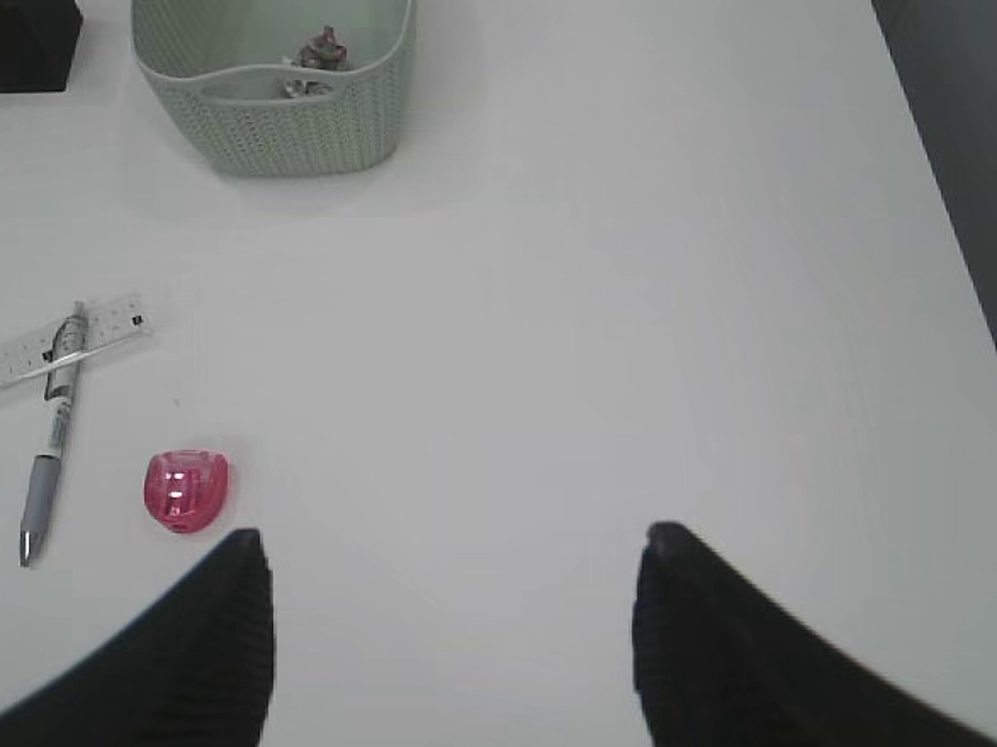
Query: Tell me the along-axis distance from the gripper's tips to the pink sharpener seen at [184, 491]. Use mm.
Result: About 254 mm along the axis.
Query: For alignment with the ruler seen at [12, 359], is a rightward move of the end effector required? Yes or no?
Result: no
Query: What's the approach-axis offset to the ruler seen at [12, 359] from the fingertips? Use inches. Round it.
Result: Looks like 13 in.
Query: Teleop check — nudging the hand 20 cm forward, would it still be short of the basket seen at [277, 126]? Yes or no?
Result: yes
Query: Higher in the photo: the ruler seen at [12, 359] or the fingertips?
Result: In the photo, the ruler seen at [12, 359] appears higher than the fingertips.
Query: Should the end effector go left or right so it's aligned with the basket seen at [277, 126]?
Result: Left for the basket seen at [277, 126].
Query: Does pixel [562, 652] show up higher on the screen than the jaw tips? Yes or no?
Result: No.
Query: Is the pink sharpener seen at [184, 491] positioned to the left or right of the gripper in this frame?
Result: Left, no doubt.
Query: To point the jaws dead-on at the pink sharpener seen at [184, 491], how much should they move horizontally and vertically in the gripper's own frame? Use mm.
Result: You'd move 126 mm left and 149 mm down.
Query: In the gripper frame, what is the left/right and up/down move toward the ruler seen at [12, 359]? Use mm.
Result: Move the gripper 233 mm left and 110 mm down.
